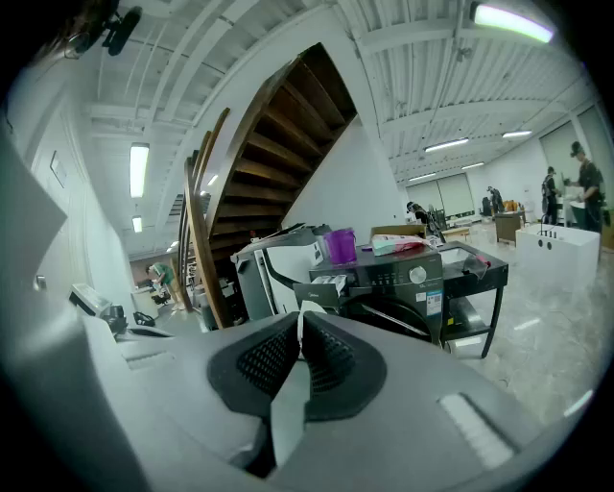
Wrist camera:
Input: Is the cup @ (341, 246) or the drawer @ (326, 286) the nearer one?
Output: The drawer
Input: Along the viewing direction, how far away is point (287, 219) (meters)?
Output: 2.367 m
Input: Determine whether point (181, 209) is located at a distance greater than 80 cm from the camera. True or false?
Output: True
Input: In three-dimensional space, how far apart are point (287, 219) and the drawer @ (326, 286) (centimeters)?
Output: 197.2 cm
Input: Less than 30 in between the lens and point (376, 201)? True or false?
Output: False
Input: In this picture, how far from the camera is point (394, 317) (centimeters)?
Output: 47.7 cm
